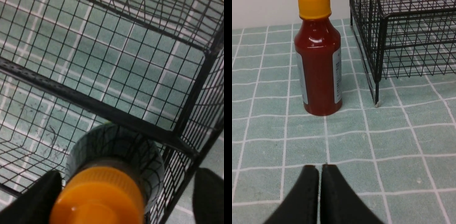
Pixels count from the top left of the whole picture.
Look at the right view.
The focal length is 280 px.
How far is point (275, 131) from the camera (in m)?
0.349
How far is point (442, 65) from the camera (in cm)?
42.3
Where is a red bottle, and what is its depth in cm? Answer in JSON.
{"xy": [318, 65], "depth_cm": 30.9}
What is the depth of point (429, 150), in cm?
30.7
